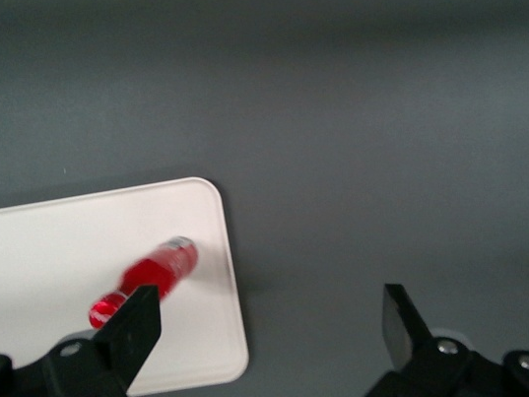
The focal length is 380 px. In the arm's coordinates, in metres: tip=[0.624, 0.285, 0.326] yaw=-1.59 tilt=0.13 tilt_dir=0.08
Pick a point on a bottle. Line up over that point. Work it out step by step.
Bottle: pixel (171, 261)
Where the gripper would land: (288, 202)
Offset right in the picture: about -0.125 m
Offset up in the picture: about -0.053 m
Picture right, in the arm's axes = (cos(yaw), sin(yaw)) = (cos(-1.59), sin(-1.59)) = (-0.019, -1.000)
Picture up, in the arm's axes = (-sin(yaw), cos(yaw)) = (1.000, -0.019)
Move = offset right * picture right + offset up * picture up = -0.125 * (-0.019, -1.000) + (-0.053) * (1.000, -0.019) = (-0.051, 0.126) m
Target = tip + move = (0.624, 0.285) + (-0.051, 0.126) = (0.573, 0.411) m
Length of the move = sqrt((-0.051)^2 + 0.126^2) = 0.136 m
Lined up already (within 0.02 m)? 0.136 >= 0.02, so no
